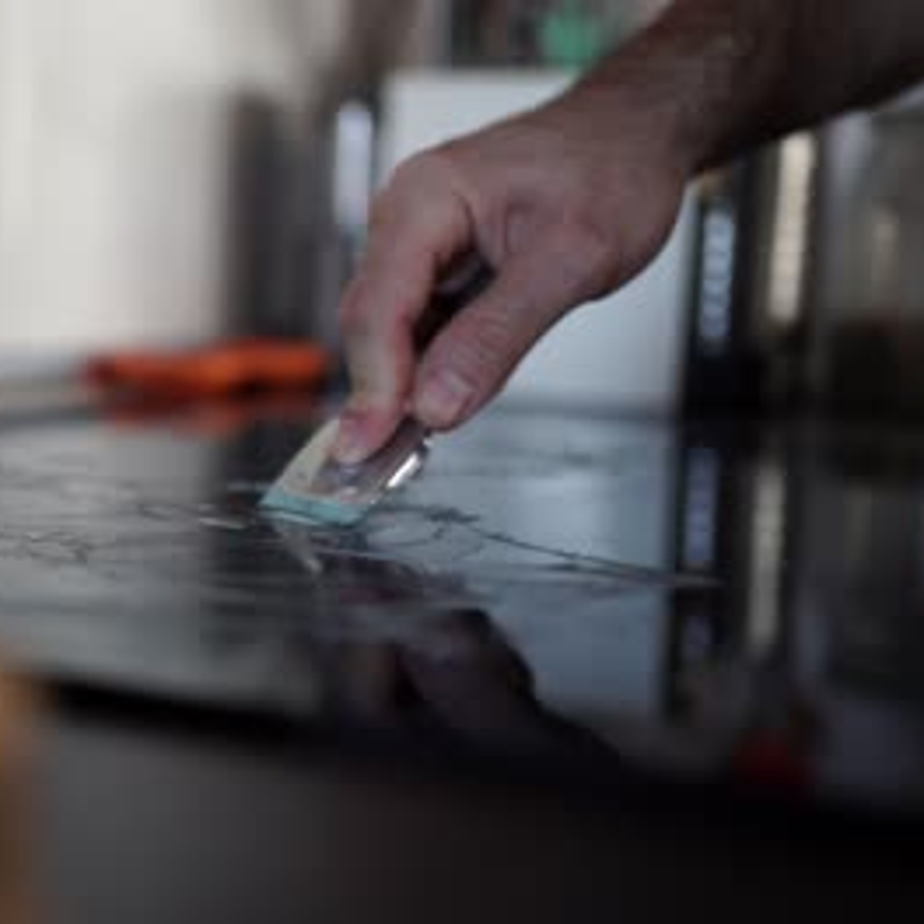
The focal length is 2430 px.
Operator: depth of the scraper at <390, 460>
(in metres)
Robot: The scraper at <390, 460> sits about 0.861 m away.
